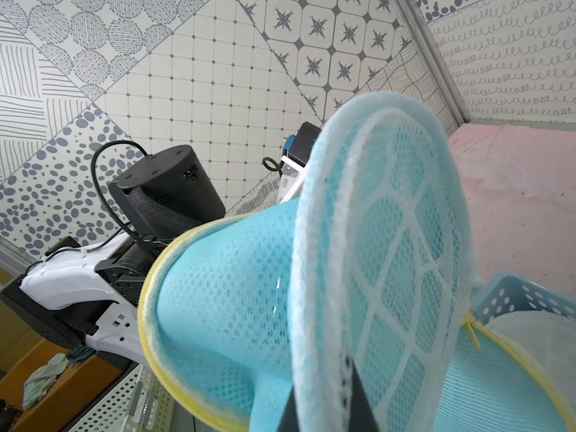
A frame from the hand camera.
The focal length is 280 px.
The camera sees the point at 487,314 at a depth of 32.8 cm.
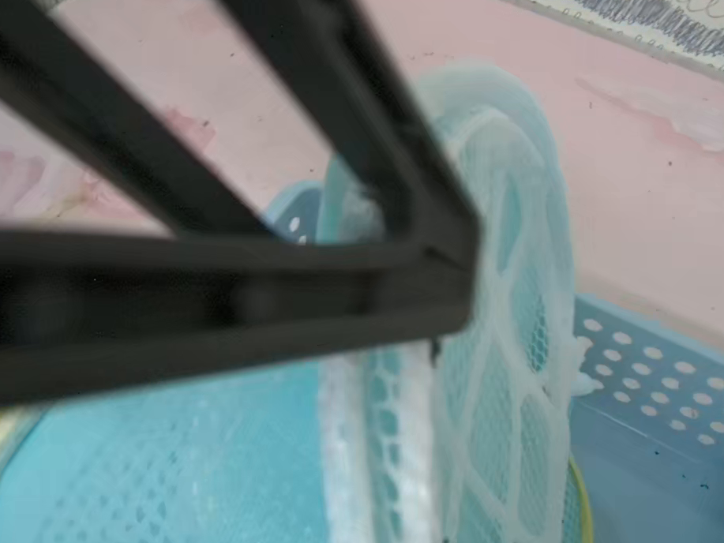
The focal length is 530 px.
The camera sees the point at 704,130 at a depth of 40.4 cm.
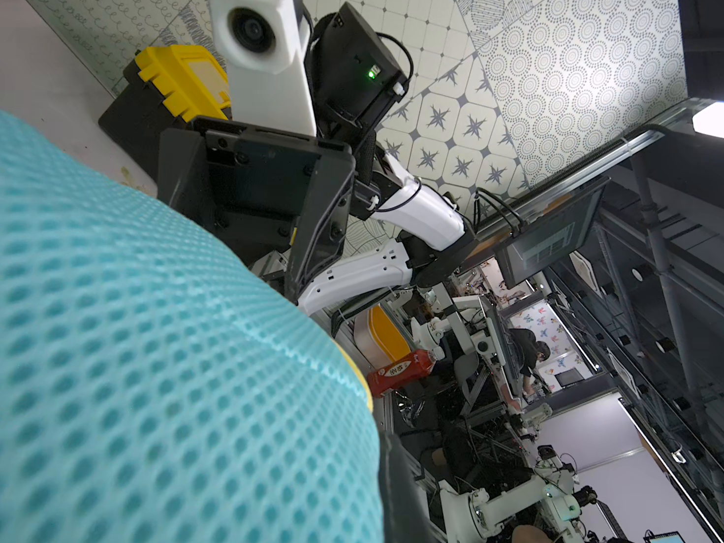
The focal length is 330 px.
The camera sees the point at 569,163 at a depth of 72.0 cm.
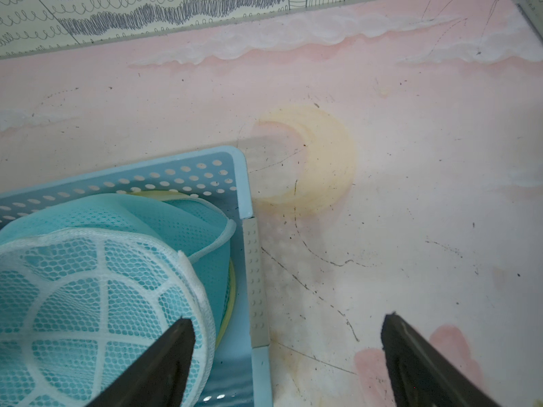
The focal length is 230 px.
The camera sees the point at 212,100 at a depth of 33.7 cm.
